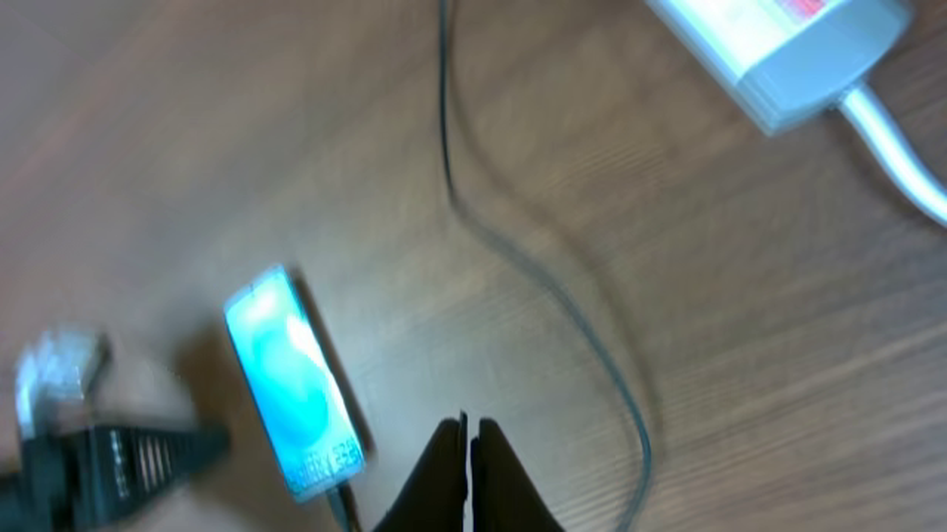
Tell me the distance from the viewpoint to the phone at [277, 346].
33.8 centimeters
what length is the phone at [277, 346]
15.7 centimeters
